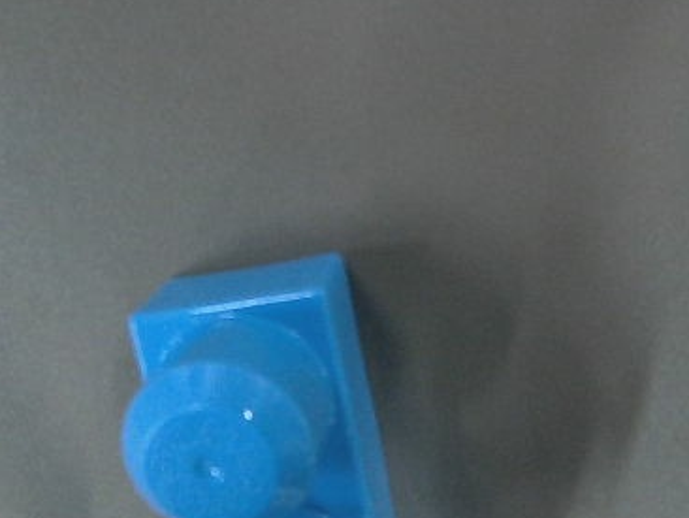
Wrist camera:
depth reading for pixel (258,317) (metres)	0.136
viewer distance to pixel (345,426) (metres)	0.137
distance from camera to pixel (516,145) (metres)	0.144
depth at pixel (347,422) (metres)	0.137
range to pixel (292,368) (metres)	0.129
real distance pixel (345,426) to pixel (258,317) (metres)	0.022
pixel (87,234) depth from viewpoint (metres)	0.157
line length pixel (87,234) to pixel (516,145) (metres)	0.077
